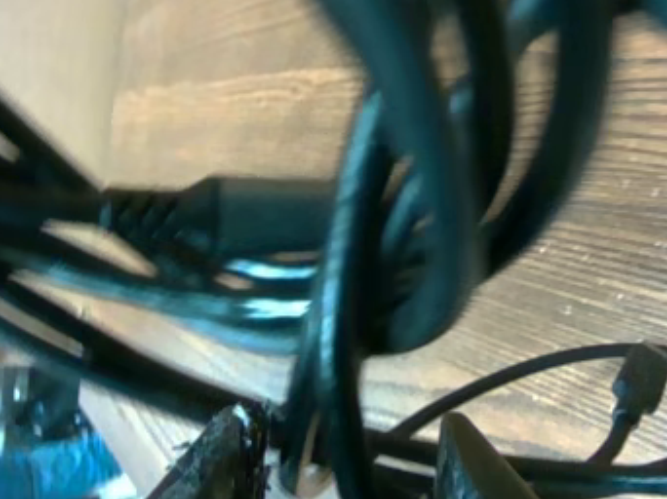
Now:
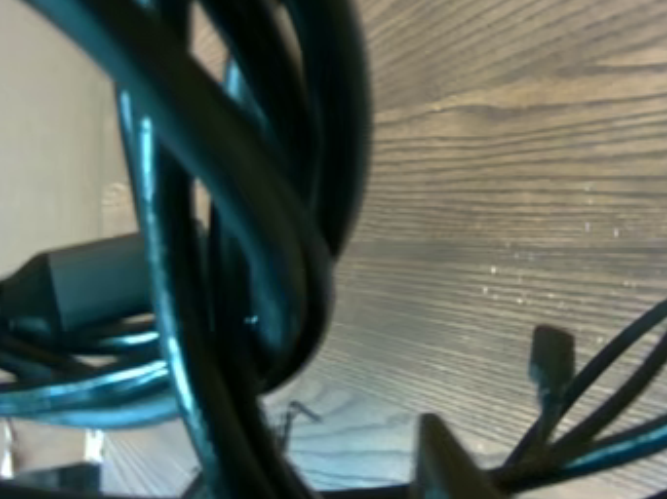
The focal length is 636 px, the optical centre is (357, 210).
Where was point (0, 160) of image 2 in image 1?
[15, 53]
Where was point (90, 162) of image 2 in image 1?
[105, 69]
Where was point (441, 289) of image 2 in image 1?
hidden
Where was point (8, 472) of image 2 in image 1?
out of view
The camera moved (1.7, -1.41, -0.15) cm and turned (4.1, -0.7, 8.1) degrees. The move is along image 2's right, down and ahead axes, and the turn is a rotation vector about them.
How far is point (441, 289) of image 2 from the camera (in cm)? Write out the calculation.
Match in image 1: hidden, so can't triangulate
Estimated depth ≈ 32.0 cm
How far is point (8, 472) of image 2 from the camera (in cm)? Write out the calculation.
Match in image 1: out of view, so can't triangulate
Estimated depth ≈ 80.8 cm
